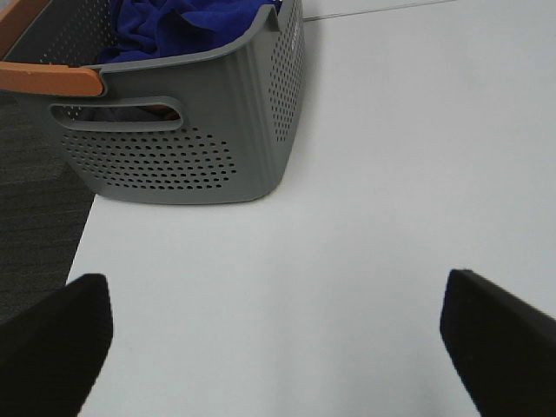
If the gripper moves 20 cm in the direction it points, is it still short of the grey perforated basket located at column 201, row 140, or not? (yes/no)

Yes.

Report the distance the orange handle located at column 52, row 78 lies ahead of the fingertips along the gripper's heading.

24.3 cm.

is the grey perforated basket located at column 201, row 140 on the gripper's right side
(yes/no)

No.

